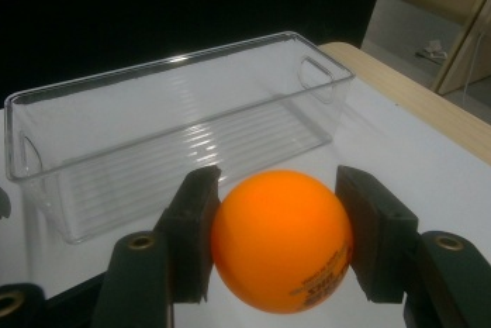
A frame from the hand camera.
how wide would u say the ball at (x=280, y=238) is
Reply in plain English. I'd estimate 3.8 cm.
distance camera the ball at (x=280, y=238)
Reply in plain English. About 7.4 cm from the camera.
